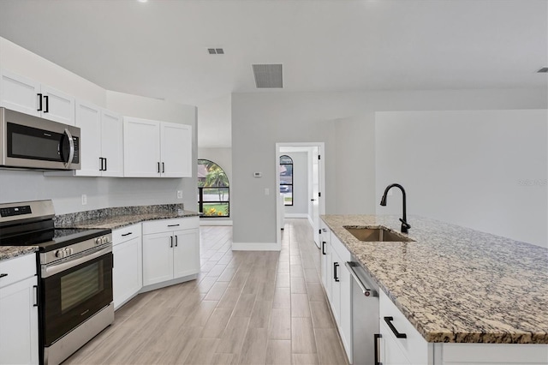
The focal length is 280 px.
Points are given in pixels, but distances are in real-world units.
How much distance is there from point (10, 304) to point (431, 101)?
6116 millimetres

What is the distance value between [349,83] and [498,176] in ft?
9.34

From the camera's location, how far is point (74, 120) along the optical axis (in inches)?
102

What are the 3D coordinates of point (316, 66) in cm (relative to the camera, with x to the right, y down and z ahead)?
(63, -172, 418)

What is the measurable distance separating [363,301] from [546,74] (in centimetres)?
542

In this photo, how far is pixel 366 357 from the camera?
69.4 inches

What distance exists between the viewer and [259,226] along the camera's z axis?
5340 mm

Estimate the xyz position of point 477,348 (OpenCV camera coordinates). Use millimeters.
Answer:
(535, 436, 742)

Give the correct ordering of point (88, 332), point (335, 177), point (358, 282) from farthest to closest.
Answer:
1. point (335, 177)
2. point (88, 332)
3. point (358, 282)

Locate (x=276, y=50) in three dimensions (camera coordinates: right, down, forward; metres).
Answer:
(0.03, -1.72, 3.66)

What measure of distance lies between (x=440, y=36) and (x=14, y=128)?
427cm

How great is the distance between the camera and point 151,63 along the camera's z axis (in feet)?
13.2

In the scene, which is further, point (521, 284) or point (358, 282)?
point (358, 282)

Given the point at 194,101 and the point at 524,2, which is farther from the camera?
the point at 194,101

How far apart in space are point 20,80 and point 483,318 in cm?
299

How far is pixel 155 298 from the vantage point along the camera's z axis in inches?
122

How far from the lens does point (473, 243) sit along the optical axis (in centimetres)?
171

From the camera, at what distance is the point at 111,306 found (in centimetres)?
252

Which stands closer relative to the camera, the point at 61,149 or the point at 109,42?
the point at 61,149

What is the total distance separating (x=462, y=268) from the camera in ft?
4.05

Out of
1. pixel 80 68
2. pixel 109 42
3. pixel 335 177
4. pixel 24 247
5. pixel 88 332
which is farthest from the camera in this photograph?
pixel 335 177

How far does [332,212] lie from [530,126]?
11.2 ft

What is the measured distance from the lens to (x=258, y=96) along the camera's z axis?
535 centimetres
